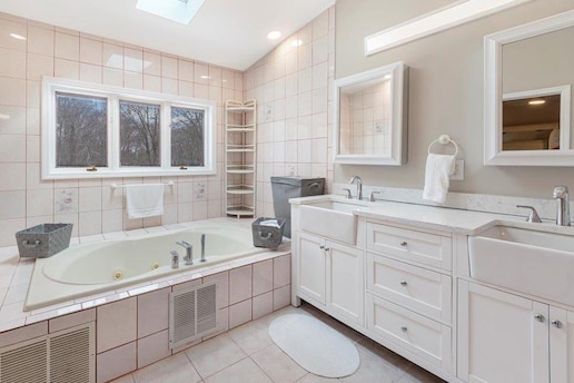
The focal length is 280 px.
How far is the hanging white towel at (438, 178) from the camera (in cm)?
170.1
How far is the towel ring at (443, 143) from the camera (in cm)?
174.9
